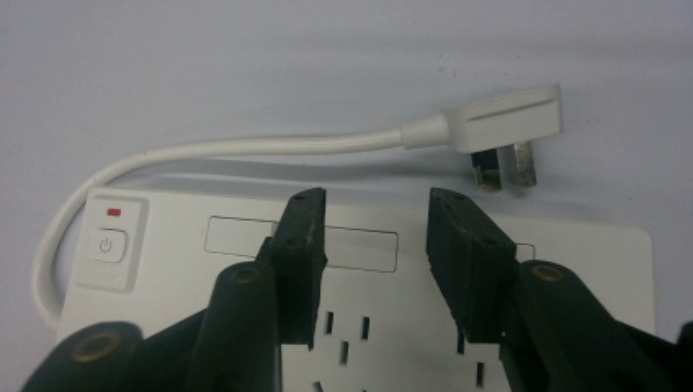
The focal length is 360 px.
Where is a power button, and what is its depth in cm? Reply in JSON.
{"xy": [108, 240], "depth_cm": 14.4}
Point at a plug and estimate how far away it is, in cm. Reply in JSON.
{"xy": [510, 118], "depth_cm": 11.1}
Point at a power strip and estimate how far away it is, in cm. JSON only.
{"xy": [162, 239], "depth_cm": 14.1}
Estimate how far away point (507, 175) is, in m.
0.141
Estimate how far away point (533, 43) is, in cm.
14.7
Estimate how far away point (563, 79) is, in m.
0.142
